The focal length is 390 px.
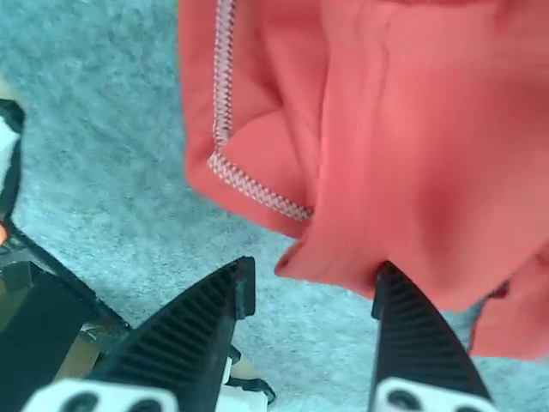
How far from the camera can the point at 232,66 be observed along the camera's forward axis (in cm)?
13.0

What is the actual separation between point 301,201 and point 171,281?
0.321 feet

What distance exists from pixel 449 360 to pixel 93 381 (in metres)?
0.07

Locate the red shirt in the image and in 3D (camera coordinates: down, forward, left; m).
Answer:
[386,129], at (-0.026, 0.131, -0.035)

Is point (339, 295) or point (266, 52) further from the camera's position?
point (339, 295)

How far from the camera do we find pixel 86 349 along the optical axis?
0.25m

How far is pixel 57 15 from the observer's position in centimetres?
12.4

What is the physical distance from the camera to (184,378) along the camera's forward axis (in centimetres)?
8.3

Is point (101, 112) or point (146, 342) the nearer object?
point (146, 342)

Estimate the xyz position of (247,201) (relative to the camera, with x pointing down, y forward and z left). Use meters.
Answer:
(-0.002, 0.150, 0.014)

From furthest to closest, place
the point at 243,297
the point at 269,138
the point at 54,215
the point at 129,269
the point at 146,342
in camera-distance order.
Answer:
the point at 129,269, the point at 54,215, the point at 269,138, the point at 243,297, the point at 146,342

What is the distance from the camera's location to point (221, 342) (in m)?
0.10

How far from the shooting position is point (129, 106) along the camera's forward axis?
0.466ft

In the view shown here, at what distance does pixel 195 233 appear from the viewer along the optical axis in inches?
7.14

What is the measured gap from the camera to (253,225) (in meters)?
0.17

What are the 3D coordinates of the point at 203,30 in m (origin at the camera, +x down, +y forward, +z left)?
(-0.055, 0.122, 0.025)

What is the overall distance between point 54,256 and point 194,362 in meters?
0.15
